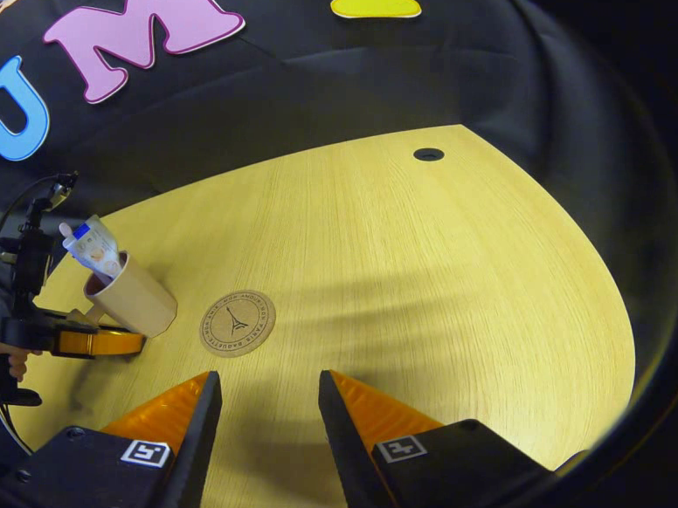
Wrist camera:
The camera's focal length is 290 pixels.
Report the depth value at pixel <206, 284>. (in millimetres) 347 millimeters.
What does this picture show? A gripper with orange-lined fingers is over a light wooden table with a round coaster and a tilted cup holding a tube, while another gripper is at the left and colorful letters hang on a dark backdrop.
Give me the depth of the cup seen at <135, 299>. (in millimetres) 249 millimeters.
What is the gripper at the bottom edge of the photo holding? Nothing, it is empty
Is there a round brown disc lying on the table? Yes, a round brown disc is lying on the table.
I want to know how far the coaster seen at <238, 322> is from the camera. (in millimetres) 287 millimeters.
